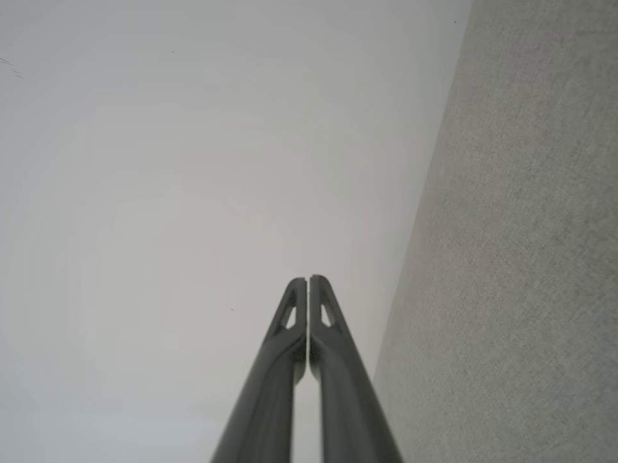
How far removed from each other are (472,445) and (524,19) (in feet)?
1.02

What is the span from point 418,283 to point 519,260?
0.610 feet

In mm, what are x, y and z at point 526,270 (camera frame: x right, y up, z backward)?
(132, -24, -192)

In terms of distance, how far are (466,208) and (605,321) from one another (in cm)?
13.8

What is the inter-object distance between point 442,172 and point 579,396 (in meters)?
0.22

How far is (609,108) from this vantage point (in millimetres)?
140

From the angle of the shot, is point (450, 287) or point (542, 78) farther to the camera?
point (450, 287)

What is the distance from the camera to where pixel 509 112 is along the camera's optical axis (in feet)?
0.70

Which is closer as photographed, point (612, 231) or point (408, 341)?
point (612, 231)

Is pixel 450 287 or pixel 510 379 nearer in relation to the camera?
pixel 510 379

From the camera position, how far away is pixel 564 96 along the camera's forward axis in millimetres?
165

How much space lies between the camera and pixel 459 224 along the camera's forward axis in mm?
277

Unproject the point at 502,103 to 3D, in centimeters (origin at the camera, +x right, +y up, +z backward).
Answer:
(13.7, 9.1, -22.3)

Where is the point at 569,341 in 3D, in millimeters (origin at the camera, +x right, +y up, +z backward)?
(134, -56, -161)

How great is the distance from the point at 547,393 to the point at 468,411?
3.78 inches

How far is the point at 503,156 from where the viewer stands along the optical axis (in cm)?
21.8

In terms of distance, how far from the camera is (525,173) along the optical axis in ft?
0.64

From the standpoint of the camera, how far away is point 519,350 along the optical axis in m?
0.20

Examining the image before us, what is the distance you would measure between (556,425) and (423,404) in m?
0.20

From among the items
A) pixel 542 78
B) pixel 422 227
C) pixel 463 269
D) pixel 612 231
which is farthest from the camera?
pixel 422 227

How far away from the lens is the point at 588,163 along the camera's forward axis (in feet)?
0.50

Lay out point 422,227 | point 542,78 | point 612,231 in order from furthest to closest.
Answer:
point 422,227, point 542,78, point 612,231

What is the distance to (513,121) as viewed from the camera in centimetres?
20.9
